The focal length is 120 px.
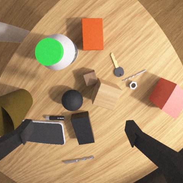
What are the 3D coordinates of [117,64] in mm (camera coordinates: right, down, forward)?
(52, -54, 230)

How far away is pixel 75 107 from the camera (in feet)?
0.704

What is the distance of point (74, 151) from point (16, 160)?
0.813 feet

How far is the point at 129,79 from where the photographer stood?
0.244 m

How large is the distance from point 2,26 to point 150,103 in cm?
59.9

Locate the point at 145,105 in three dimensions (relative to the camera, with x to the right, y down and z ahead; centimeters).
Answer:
(13.1, 3.5, 26.6)

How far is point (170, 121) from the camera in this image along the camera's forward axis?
289mm

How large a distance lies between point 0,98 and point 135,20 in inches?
11.63

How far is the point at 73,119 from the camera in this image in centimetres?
24.0

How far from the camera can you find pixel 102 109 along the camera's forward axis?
0.263 meters

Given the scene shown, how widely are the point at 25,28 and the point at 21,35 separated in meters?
0.443

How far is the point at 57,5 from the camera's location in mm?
188

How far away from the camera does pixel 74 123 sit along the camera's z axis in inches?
9.56

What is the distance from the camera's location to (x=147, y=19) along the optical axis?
20.3 centimetres

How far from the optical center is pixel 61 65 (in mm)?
144

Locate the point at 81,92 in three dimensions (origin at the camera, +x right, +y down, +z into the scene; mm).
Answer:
(-21, 1, 248)

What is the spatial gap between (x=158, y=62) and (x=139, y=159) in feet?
1.032
